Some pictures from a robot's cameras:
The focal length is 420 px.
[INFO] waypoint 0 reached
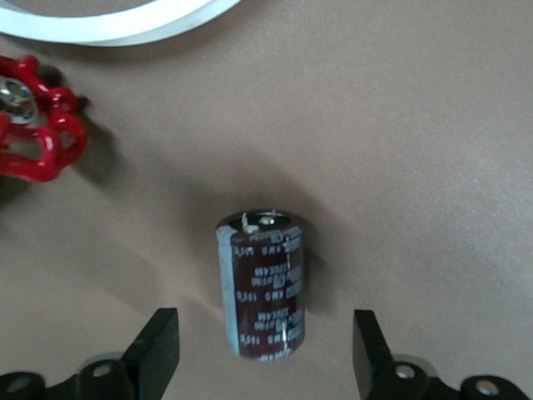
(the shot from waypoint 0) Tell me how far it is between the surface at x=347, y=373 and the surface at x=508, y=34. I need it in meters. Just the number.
0.146

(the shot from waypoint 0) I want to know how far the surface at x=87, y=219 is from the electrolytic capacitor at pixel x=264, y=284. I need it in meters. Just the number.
0.077

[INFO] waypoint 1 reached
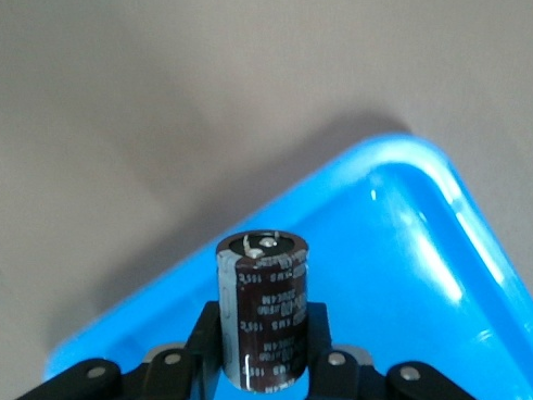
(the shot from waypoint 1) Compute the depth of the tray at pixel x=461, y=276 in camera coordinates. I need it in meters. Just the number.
0.246

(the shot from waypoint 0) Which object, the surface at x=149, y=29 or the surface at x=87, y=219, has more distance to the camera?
surface at x=87, y=219

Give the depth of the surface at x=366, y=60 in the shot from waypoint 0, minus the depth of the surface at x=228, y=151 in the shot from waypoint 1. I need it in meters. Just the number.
-0.090

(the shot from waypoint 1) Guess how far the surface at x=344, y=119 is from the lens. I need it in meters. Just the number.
0.228

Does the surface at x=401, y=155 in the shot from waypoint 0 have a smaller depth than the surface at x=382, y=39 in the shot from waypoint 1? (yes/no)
Yes.

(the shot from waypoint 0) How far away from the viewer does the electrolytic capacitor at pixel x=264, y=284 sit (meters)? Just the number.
0.142

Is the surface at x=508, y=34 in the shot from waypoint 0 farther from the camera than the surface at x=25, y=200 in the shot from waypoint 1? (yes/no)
No.

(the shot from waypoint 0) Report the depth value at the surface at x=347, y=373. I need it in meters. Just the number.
0.181

